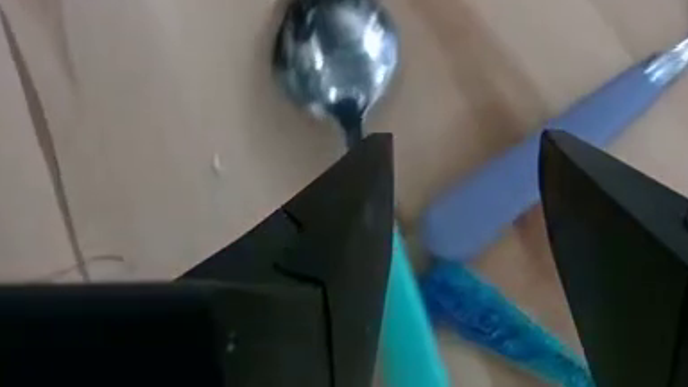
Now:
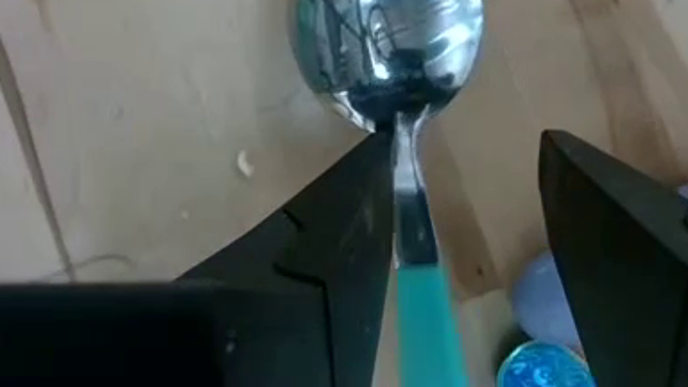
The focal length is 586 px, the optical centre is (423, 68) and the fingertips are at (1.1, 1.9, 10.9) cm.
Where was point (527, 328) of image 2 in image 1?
[434, 249]
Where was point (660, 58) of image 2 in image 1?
[499, 62]
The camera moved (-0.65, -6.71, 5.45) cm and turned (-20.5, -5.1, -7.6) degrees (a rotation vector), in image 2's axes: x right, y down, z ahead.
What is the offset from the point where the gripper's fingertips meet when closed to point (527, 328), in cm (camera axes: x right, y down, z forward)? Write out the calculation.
Match in image 1: (434, 249)
Lens distortion: small
Without the rotation = (434, 249) rotated by (20.5, 5.1, 7.6) degrees = (476, 38)
Parallax in y = 38 - 328 = -290 px
Pixels from centre = 38 - 68 = -30 px
Depth = (focal length × move down - pixels from centre × move ahead) / parallax = (586 × (-6.71) - (-30) × 5.45) / (-290) = (-3932.06 - (-163.5)) / (-290) = -3768.56 / (-290) = 13.0 cm
Right of the camera = (x - centre x) × depth / focal length = (527 - 423) × 13.0 / 586 = 2.3 cm
Down from the camera = (y - centre y) × depth / focal length = (328 - 68) × 13.0 / 586 = 5.8 cm
From the fingertips = (right, down, depth) - fingertips = (2.3, 5.8, 13.0) - (1.1, 1.9, 10.9) = (1.2, 3.9, 2.1) cm
Between the fingers? no
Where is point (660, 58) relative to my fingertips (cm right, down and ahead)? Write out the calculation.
Match in image 1: (499, 62)
Lens distortion: small
Without the rotation = (499, 62) rotated by (20.5, 5.1, 7.6) degrees = (575, -144)
Parallax in y = -144 - 58 = -202 px
Pixels from centre = -144 - 68 = -212 px
Depth = (focal length × move down - pixels from centre × move ahead) / parallax = (586 × (-6.71) - (-212) × 5.45) / (-202) = (-3932.06 - (-1155.4)) / (-202) = -2776.66 / (-202) = 13.7 cm
Right of the camera = (x - centre x) × depth / focal length = (660 - 423) × 13.7 / 586 = 5.5 cm
Down from the camera = (y - centre y) × depth / focal length = (58 - 68) × 13.7 / 586 = -0.2 cm
From the fingertips = (right, down, depth) - fingertips = (5.5, -0.2, 13.7) - (1.1, 1.9, 10.9) = (4.4, -2.1, 2.8) cm
Between the fingers? no
